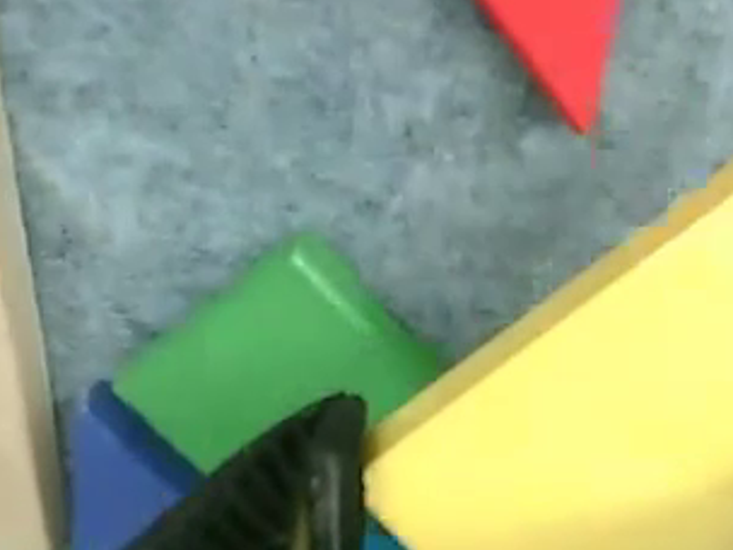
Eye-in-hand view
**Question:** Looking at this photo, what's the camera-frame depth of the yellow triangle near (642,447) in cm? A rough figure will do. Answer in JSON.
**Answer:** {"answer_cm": 12}

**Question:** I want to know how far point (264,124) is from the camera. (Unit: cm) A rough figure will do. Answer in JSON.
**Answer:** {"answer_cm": 14}

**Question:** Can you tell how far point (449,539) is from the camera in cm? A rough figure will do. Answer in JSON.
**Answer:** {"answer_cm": 12}

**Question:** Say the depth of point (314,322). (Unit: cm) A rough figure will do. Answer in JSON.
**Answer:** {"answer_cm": 14}

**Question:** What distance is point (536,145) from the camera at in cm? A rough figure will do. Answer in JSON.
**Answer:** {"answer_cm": 13}

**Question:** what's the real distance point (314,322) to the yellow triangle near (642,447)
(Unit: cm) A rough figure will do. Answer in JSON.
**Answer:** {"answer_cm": 5}

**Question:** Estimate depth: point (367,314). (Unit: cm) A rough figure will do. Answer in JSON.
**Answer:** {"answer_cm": 14}

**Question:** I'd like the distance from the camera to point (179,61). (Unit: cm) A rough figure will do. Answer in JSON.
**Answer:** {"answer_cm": 14}

